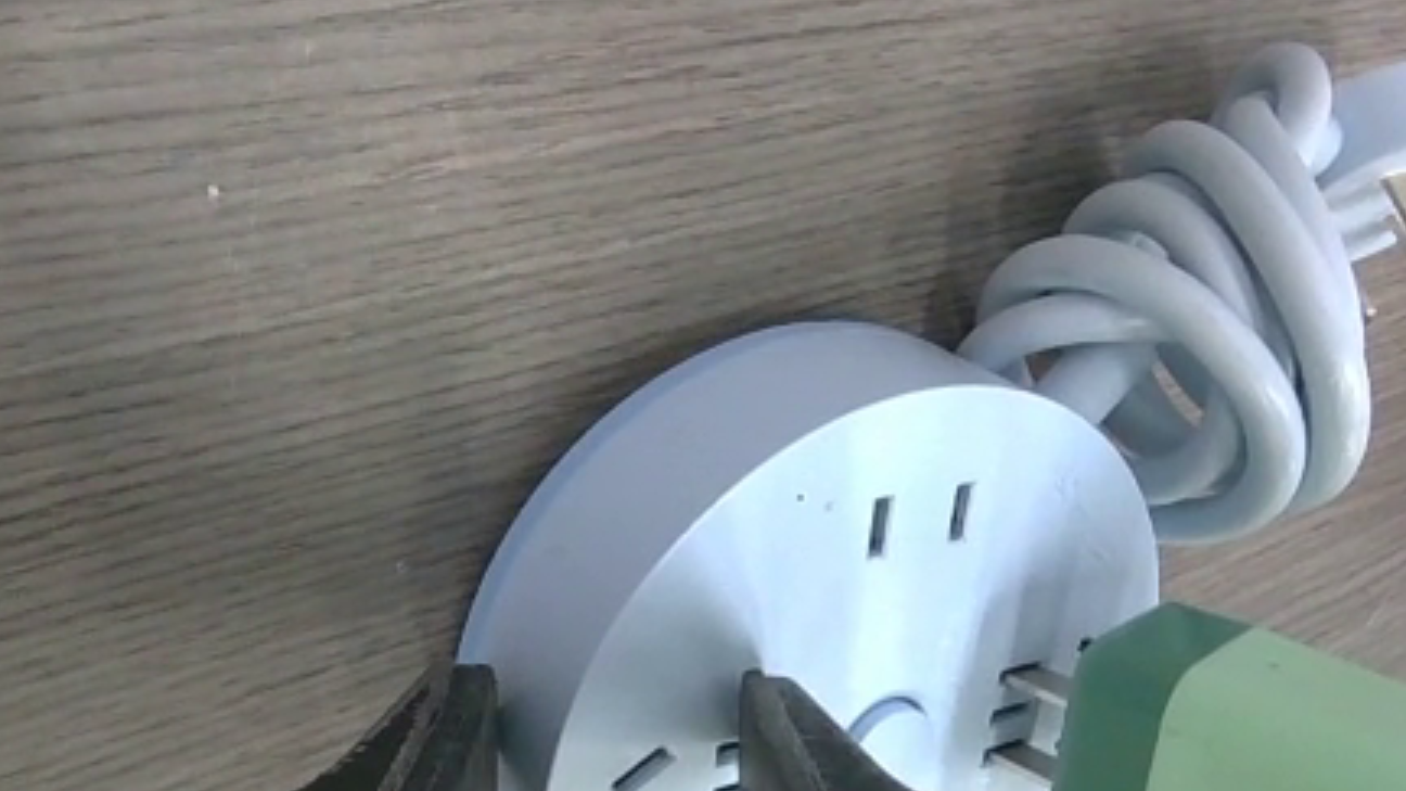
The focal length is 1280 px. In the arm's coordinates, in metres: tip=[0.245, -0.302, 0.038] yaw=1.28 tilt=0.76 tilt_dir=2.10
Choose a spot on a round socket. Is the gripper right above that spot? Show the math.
Round socket: at (867, 597)
Spot straight below the gripper: (612, 697)
Gap right in the image ≈ 0.032 m
Gap up in the image ≈ 0.008 m
Image right, in the arm's axes = (cos(yaw), sin(yaw)) = (cos(1.28), sin(1.28)) = (0.287, 0.958)
Image up, in the arm's axes = (-sin(yaw), cos(yaw)) = (-0.958, 0.287)
Move = gap right * image right + gap up * image up = 0.032 * (0.287, 0.958) + 0.008 * (-0.958, 0.287) = (0.002, 0.033) m
Goal = tip + move = (0.245, -0.302) + (0.002, 0.033) = (0.247, -0.269) m
Distance to move = sqrt(0.002^2 + 0.033^2) = 0.033 m
Lined up (within 0.02 m)? 0.033 >= 0.02, so no
